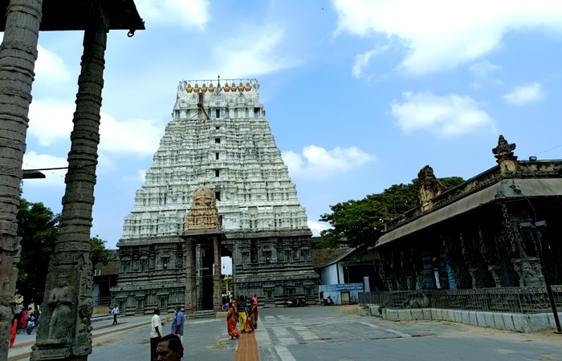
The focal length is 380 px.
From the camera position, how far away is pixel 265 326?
62.7ft

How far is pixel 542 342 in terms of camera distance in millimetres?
9812

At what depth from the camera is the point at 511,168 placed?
13.6 metres

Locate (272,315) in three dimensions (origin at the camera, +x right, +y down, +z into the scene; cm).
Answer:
(-61, 978, 2742)

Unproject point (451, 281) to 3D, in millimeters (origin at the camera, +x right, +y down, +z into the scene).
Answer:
(15322, 9049, 34062)

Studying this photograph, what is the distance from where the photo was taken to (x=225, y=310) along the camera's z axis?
89.2 ft

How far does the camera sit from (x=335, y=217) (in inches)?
1446

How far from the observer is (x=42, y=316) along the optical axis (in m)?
7.14

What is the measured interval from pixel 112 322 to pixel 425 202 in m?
25.4

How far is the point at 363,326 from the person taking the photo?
16375 millimetres

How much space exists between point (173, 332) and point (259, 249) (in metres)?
29.9

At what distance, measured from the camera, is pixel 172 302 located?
38625 mm

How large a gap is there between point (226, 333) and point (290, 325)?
147 inches

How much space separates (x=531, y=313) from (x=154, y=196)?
132ft

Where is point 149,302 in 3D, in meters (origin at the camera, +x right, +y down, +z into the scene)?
(-13.48, 12.49, 38.94)

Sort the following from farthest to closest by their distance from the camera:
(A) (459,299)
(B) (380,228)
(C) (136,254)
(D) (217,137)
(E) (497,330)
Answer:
(D) (217,137)
(C) (136,254)
(B) (380,228)
(A) (459,299)
(E) (497,330)

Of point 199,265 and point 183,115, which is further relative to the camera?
point 183,115

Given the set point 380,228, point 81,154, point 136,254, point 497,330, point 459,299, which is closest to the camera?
point 81,154

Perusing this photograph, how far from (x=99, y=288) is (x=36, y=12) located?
52488 millimetres

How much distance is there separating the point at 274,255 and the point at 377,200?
42.7 ft

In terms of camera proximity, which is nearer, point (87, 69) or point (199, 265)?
point (87, 69)

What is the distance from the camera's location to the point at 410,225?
70.0 feet

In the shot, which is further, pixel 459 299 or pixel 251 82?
pixel 251 82
